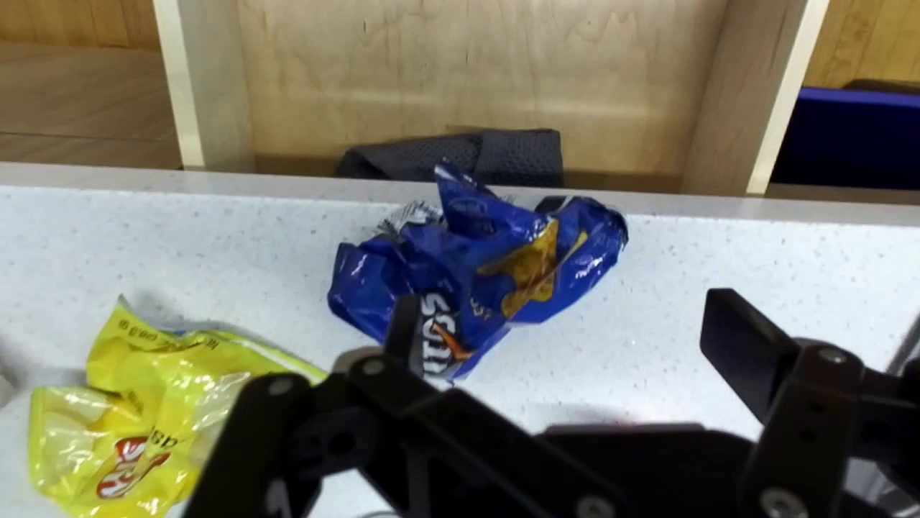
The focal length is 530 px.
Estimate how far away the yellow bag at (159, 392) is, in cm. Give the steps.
Physical size ≈ 13.3 cm
Edges: (43, 494), (228, 332)
Apparent size = sqrt((228 - 43)^2 + (494 - 332)^2) = 246 px
Depth = focal length * physical size / apparent size = 530 * 13.3 / 246 = 28.7 cm
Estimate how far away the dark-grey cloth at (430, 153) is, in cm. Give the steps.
Physical size ≈ 15.9 cm
Edges: (347, 151), (561, 158)
Apparent size = sqrt((561 - 347)^2 + (158 - 151)^2) = 214 px
Depth = focal length * physical size / apparent size = 530 * 15.9 / 214 = 39.4 cm
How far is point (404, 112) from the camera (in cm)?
39.8
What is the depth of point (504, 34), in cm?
37.5
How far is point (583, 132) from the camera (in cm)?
40.5
